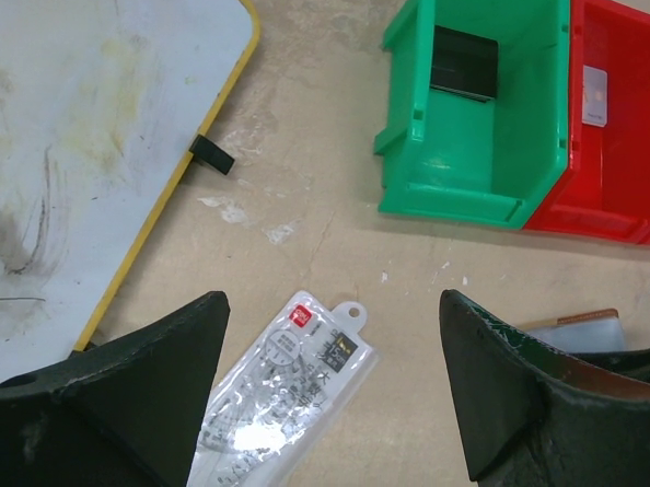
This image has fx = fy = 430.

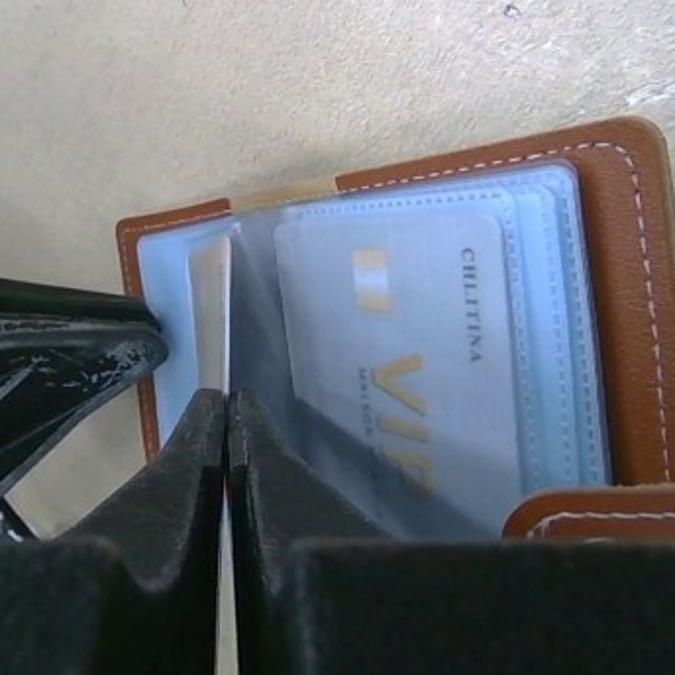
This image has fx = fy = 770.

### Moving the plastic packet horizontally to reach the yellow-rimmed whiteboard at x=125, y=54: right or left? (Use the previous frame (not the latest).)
Left.

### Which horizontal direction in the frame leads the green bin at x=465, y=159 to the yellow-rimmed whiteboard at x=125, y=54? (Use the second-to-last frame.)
Left.

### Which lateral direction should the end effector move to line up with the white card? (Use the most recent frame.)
Right.

